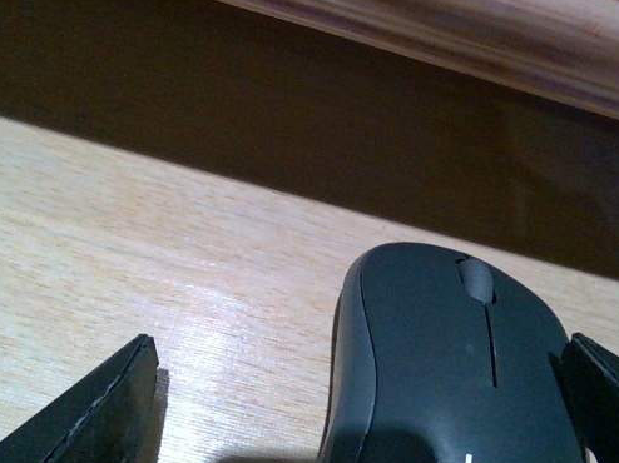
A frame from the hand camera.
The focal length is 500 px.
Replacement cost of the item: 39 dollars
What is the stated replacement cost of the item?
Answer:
The stated replacement cost of the item is 39 dollars.
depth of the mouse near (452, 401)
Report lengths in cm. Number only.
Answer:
9.2
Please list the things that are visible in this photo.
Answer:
Computer mouse, wooden surface, gripper fingers, brown wooden edge
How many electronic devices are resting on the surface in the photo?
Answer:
One
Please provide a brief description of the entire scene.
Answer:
A dark computer mouse with a grey scroll wheel rests on a light wooden surface, between two black gripper fingers at the lower edges of the view. Behind the surface is a dark brown area, with a brown wooden edge at the top.
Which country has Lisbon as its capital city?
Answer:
Portugal
